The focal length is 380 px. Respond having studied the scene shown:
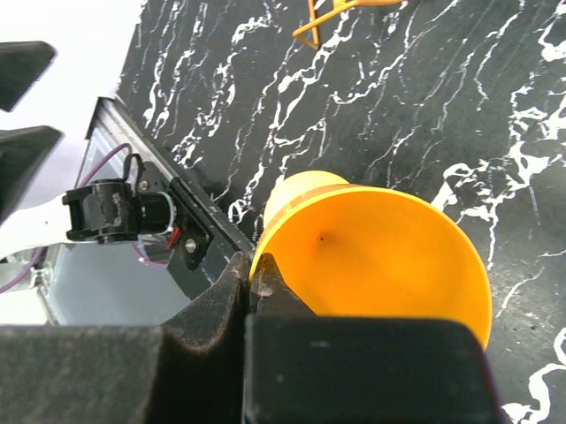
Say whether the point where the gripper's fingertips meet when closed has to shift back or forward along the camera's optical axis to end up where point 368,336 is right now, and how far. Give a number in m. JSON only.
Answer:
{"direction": "back", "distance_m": 0.116}

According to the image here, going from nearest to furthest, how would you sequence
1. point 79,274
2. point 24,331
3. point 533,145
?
point 24,331, point 533,145, point 79,274

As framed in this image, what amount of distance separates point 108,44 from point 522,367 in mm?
736

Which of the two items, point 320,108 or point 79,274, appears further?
point 79,274

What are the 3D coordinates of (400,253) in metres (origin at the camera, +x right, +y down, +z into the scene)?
(0.056, 0.020, 0.185)

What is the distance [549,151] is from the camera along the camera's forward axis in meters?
0.288

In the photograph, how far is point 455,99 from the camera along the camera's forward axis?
0.328 metres

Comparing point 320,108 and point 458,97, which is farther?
point 320,108

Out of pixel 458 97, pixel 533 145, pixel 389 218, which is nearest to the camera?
pixel 389 218

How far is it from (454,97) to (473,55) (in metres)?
0.035

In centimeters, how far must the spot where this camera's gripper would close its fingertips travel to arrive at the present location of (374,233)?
7.4

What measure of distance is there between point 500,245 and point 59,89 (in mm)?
702

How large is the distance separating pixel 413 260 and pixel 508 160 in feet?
0.602

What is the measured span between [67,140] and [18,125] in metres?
0.091

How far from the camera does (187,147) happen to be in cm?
55.7

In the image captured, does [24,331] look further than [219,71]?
No

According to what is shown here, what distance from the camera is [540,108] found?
291 millimetres

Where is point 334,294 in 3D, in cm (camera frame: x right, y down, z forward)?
(2.7, 4.3, 20.0)

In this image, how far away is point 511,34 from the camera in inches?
11.85

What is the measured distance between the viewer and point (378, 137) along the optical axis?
373 mm

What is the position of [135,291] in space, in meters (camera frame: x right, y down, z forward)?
(-0.259, 0.139, 0.665)

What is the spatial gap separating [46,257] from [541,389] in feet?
3.299

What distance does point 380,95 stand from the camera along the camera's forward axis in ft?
1.214

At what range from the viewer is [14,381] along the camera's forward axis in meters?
0.030

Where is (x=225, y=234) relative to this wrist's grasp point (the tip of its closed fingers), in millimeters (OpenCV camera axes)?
(-65, 11, 368)

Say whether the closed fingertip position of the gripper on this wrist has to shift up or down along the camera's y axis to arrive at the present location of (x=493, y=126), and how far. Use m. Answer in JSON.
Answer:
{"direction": "up", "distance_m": 0.088}

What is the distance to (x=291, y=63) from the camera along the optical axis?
435 millimetres
